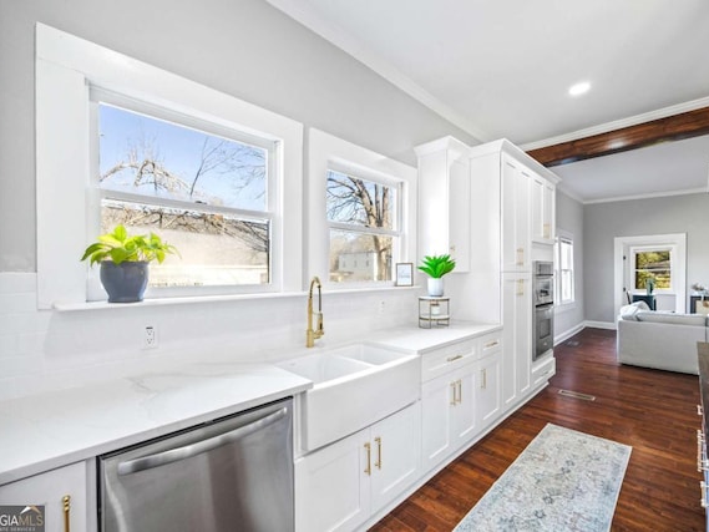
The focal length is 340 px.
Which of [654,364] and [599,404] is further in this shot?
[654,364]

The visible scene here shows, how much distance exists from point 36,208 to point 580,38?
3320 mm

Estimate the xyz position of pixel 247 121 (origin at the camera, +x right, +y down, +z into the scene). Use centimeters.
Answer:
(-59, -80, 188)

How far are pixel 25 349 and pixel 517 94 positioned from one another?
12.6 ft

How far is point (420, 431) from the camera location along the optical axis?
2032mm

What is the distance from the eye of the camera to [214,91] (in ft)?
5.79

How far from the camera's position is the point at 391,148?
9.21 ft

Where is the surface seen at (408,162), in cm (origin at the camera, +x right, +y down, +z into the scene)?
(47, -91, 295)

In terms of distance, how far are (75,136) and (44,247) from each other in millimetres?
463

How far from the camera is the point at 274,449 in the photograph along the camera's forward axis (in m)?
1.31

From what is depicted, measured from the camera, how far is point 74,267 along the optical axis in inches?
55.1

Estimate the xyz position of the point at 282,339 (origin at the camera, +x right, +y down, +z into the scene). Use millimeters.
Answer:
(-428, 438, 2029)

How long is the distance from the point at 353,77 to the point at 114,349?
89.7 inches

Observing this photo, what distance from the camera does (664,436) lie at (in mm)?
2657

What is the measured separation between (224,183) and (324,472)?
1.56 metres

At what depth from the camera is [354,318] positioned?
244 cm

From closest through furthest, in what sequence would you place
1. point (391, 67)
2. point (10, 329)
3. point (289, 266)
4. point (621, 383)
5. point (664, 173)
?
1. point (10, 329)
2. point (289, 266)
3. point (391, 67)
4. point (621, 383)
5. point (664, 173)

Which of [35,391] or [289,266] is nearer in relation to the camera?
[35,391]

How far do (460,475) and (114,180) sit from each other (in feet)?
8.50

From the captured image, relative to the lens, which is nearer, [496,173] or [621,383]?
[496,173]

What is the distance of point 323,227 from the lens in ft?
7.44

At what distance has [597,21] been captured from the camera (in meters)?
2.20

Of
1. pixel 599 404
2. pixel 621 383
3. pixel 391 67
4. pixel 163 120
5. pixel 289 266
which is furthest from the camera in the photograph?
pixel 621 383
